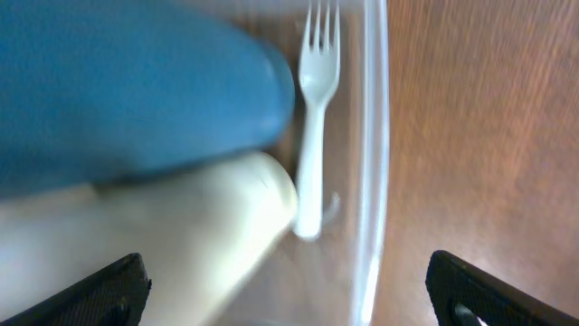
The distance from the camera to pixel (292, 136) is 21.6 centimeters.
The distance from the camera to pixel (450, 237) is 21.3 centimeters.
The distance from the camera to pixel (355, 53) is 18.7 centimeters.
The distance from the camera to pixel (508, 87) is 17.2 centimeters.
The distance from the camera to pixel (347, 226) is 23.0 centimeters.
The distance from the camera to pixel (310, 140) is 21.3 centimeters.
